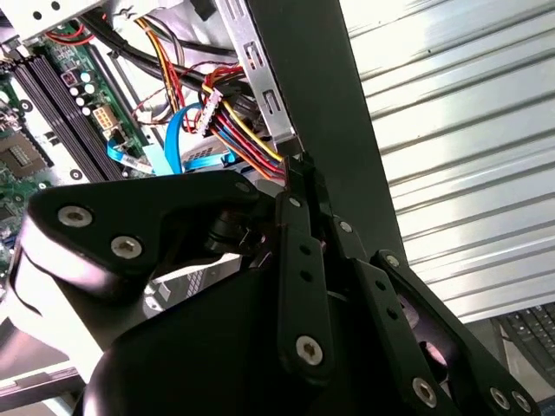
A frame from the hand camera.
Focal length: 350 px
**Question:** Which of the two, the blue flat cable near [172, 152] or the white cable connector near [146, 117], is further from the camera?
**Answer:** the white cable connector

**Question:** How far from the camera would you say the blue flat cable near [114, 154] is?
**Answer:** 11.4 inches

